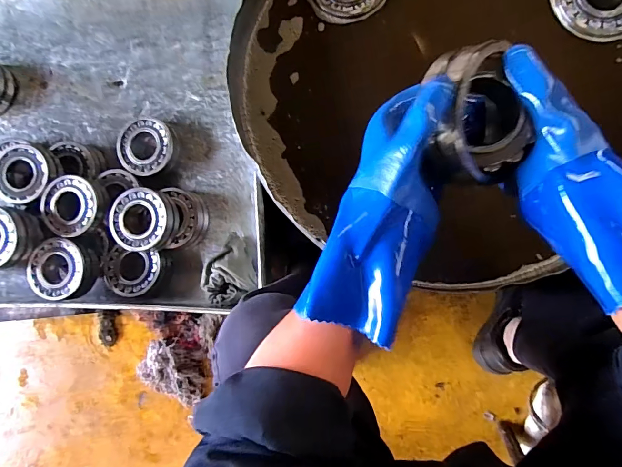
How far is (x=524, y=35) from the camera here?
50.1 cm

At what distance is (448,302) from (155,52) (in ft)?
2.56

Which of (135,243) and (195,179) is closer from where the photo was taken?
(135,243)

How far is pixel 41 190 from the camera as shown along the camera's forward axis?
0.68m

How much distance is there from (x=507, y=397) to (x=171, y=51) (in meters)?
0.96

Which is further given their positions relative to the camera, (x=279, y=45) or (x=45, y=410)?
(x=45, y=410)

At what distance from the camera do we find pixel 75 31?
2.449 feet

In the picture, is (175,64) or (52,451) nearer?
(175,64)

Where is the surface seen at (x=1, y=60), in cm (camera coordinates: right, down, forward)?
(-62.1, -34.6, 74.8)

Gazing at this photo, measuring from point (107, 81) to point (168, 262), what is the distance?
1.258 ft

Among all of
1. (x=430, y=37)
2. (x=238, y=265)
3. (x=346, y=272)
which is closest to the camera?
(x=346, y=272)

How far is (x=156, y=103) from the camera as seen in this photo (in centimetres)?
73.6

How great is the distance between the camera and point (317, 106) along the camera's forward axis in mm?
525

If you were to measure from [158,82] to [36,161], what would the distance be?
26.4 centimetres

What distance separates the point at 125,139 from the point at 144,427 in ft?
1.94

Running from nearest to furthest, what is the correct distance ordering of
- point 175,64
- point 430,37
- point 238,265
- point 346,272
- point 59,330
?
point 346,272
point 430,37
point 238,265
point 175,64
point 59,330

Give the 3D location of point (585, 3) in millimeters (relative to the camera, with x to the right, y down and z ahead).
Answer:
(353, -296, 479)

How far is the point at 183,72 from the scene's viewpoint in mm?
727

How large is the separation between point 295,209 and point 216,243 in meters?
0.27

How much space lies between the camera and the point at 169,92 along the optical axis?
2.407ft

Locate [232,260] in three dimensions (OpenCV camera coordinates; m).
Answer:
(-0.136, 0.048, 0.648)

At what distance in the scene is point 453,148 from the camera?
0.990ft

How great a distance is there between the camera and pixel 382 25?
522 millimetres
